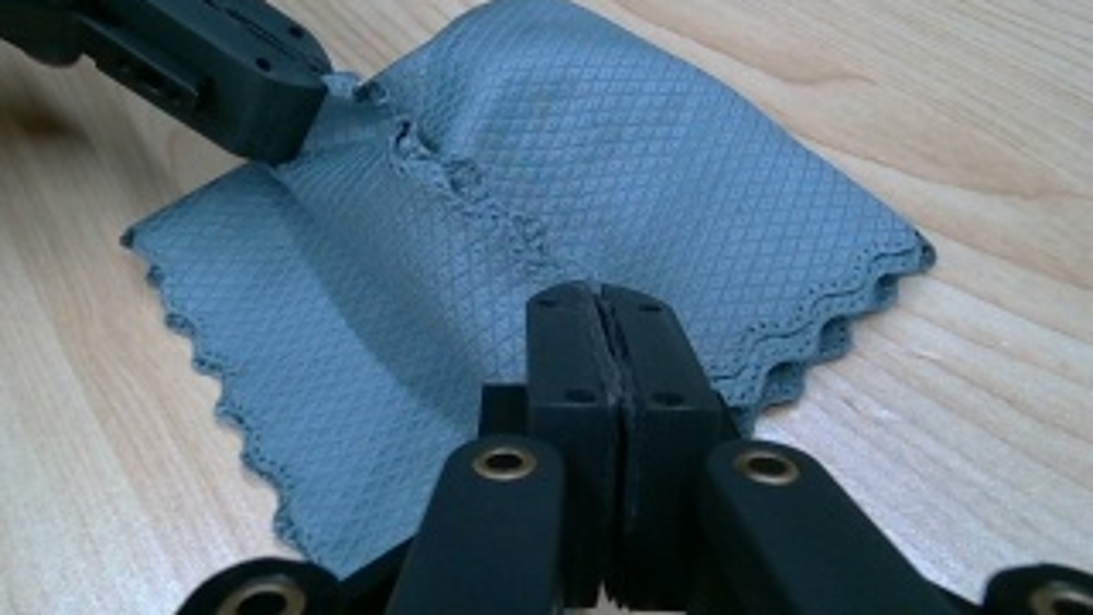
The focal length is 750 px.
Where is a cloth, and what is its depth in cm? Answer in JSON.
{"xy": [541, 162], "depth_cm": 13.0}
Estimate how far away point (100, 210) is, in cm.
17.4
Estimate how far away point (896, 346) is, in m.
0.13
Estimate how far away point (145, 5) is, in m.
0.13
